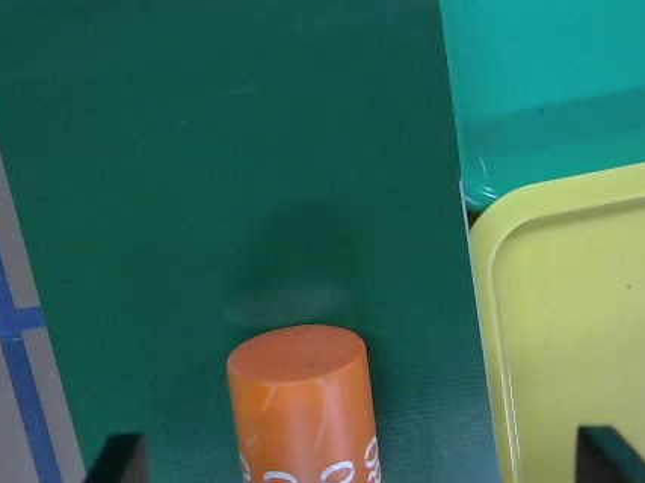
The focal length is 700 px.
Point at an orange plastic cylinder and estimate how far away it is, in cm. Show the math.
Position in the image: (296, 378)
Opposite edges: (241, 453), (374, 436)
Apparent size = √((374 − 241)² + (453 − 436)²) = 134 px
Real size ≈ 4.2 cm
Depth = focal length × real size / apparent size = 700 × 4.2 / 134 = 21.9 cm
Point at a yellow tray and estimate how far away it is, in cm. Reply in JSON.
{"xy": [632, 283], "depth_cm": 32.8}
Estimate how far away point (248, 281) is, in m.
0.24
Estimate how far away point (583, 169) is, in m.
0.29
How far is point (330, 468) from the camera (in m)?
0.21
